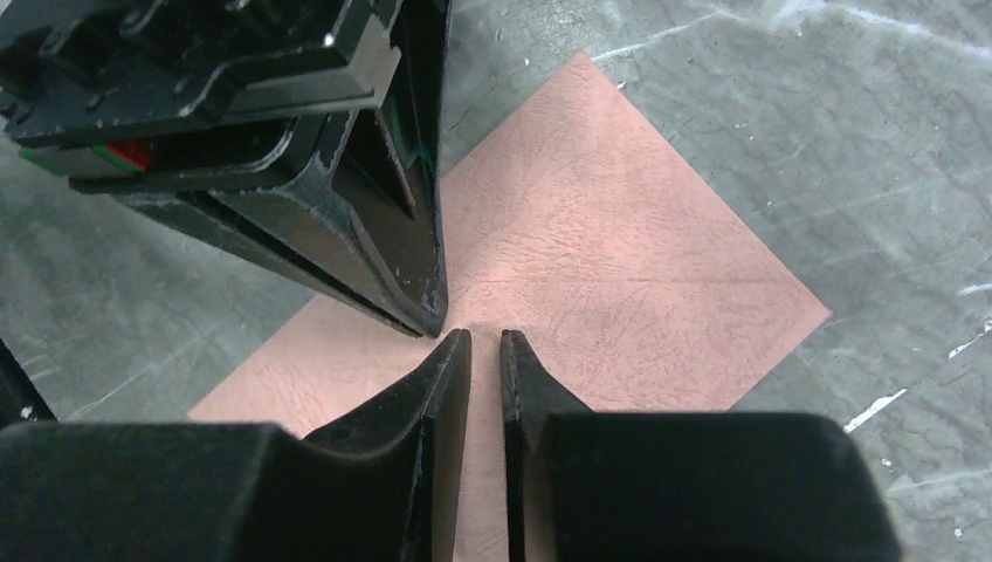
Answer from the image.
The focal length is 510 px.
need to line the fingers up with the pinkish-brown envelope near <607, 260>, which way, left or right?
The pinkish-brown envelope near <607, 260>? right.
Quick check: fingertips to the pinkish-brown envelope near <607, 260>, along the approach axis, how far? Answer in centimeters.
Close to 2.2 centimeters.
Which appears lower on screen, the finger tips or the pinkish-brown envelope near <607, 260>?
In the picture, the finger tips appear lower than the pinkish-brown envelope near <607, 260>.
